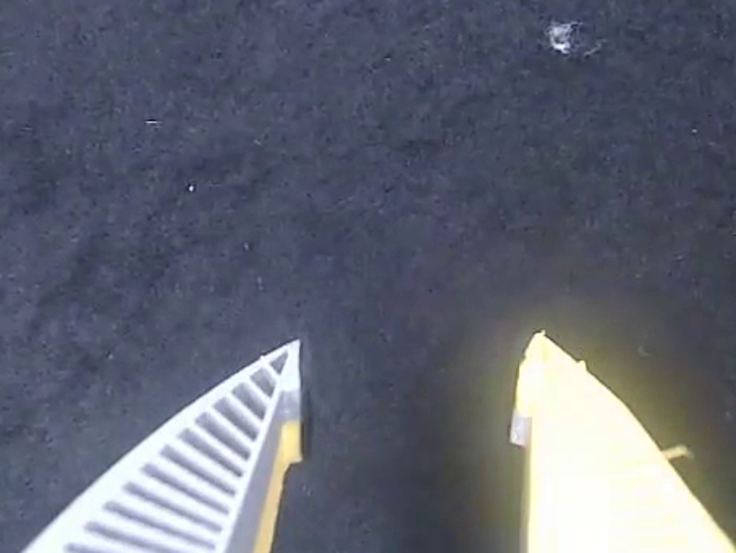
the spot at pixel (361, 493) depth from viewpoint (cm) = 17.3
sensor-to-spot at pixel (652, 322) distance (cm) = 18.2
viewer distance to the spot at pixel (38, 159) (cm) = 17.1
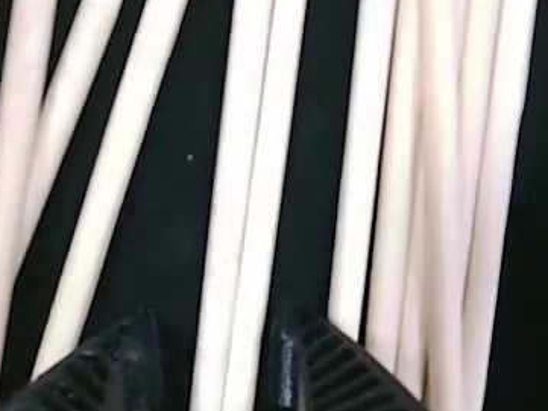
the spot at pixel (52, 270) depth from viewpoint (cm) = 11.6
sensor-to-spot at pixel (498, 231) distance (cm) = 12.8
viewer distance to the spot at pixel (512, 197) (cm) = 12.9
